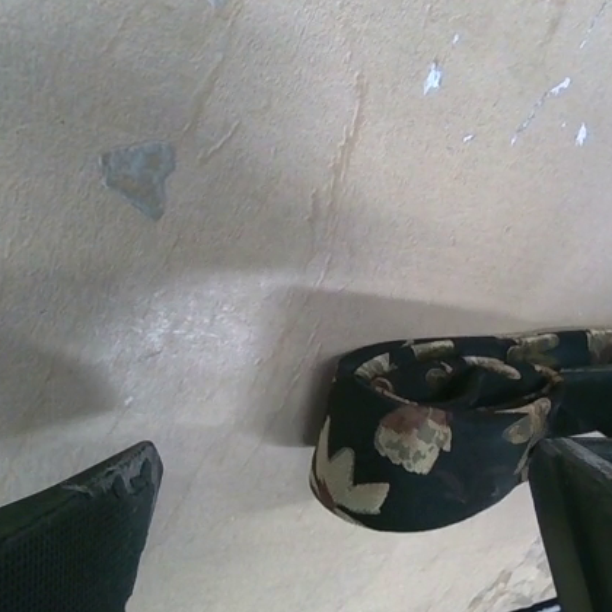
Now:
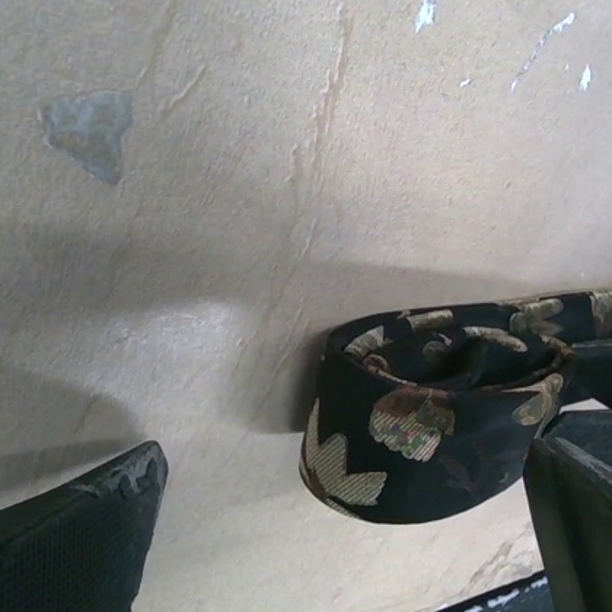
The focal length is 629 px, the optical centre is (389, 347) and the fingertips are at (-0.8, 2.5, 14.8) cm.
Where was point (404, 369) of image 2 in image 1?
[407, 391]
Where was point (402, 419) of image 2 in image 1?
[404, 435]
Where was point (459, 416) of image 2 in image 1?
[456, 433]
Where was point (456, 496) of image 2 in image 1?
[453, 507]
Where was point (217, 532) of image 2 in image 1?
[229, 536]
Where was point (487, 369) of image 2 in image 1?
[483, 394]
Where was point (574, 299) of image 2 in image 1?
[571, 335]
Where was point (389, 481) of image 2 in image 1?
[391, 492]
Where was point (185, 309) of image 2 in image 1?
[211, 329]
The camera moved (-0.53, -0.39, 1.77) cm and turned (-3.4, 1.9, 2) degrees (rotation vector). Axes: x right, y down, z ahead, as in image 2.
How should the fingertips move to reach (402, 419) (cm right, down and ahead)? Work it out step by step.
Match in image 1: (404, 435)
Lens distortion: small
Without the rotation = (404, 435) rotated by (3.4, -1.9, -2) degrees = (385, 397)
Shift in y = 397 − 419 = -22 px
Pixels from centre = 397 − 347 = 50 px
Depth = (focal length × move down − pixels from centre × move ahead) ÷ shift = (629 × (-0.39) − 50 × 1.77) ÷ (-22) = (-245.31 − 88.5) ÷ (-22) = -333.81 ÷ (-22) = 15.2 cm
Right of the camera = (x − centre x) × depth ÷ focal length = (402 − 389) × 15.2 ÷ 629 = 0.3 cm
Down from the camera = (y − centre y) × depth ÷ focal length = (419 − 347) × 15.2 ÷ 629 = 1.7 cm
Offset = (right, down, depth) − fingertips = (0.3, 1.7, 15.2) − (-0.8, 2.5, 14.8) = (1.1, -0.8, 0.4) cm
Between the fingers? maybe
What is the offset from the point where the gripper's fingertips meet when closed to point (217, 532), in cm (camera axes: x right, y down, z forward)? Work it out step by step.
Match in image 1: (229, 536)
Lens distortion: small
Without the rotation = (229, 536) rotated by (3.4, -1.9, -2) degrees = (215, 503)
Shift in y = 503 − 532 = -29 px
Pixels from centre = 503 − 347 = 156 px
Depth = (focal length × move down − pixels from centre × move ahead) ÷ shift = (629 × (-0.39) − 156 × 1.77) ÷ (-29) = (-245.31 − 276.12) ÷ (-29) = -521.43 ÷ (-29) = 18.0 cm
Right of the camera = (x − centre x) × depth ÷ focal length = (217 − 389) × 18.0 ÷ 629 = -4.9 cm
Down from the camera = (y − centre y) × depth ÷ focal length = (532 − 347) × 18.0 ÷ 629 = 5.3 cm
Offset = (right, down, depth) − fingertips = (-4.9, 5.3, 18.0) − (-0.8, 2.5, 14.8) = (-4.1, 2.8, 3.2) cm
Between the fingers? no
